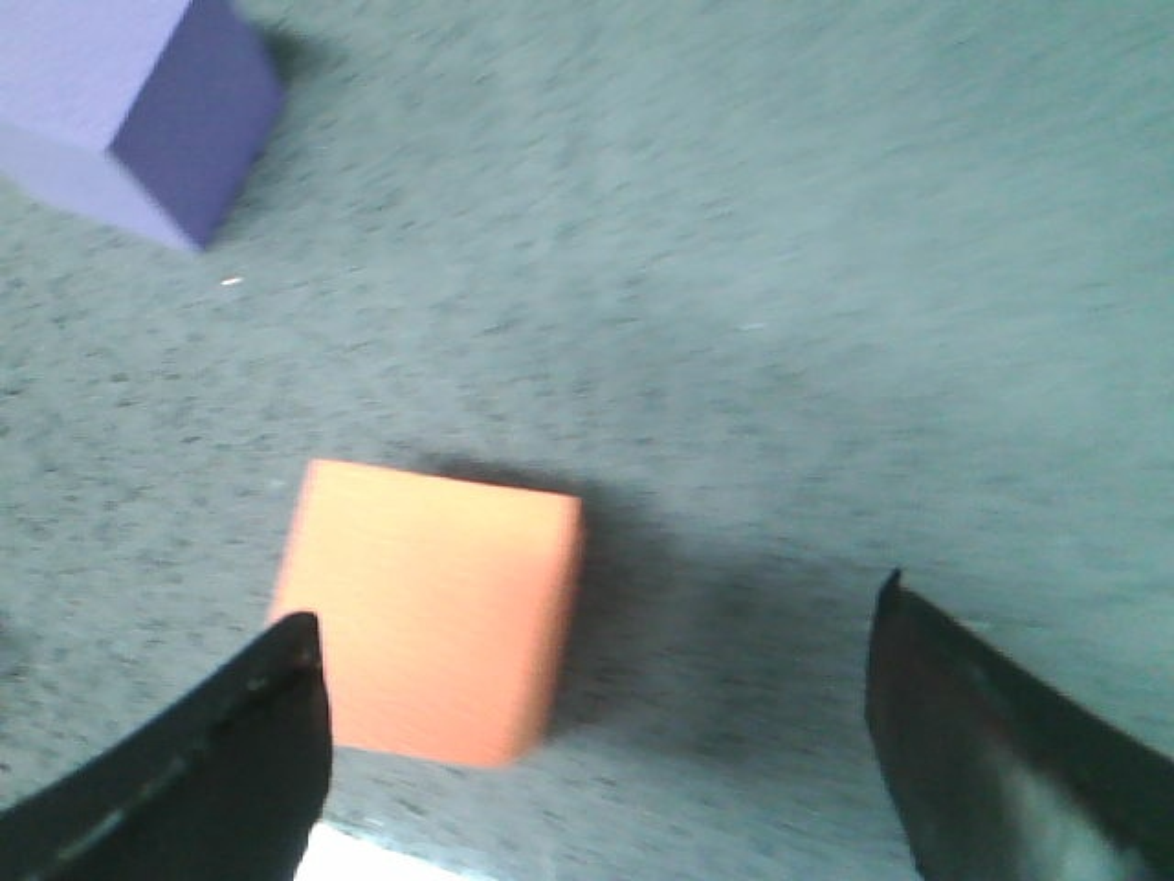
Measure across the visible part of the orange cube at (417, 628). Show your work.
Real size ≈ 5.7 cm
Edges: (398, 752), (441, 477)
Size in the image = √((441 − 398)² + (752 − 477)²) = 278 px
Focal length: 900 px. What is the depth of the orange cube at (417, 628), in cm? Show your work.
Distance from the camera = focal length × real size / size in the image = 900 × 5.7 / 278 = 18.5 cm
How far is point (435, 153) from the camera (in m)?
0.294
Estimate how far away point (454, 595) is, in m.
0.189
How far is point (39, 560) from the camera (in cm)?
25.5
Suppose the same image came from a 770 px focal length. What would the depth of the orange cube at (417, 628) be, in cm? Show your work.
Distance from the camera = focal length × real size / size in the image = 770 × 5.7 / 278 = 15.8 cm
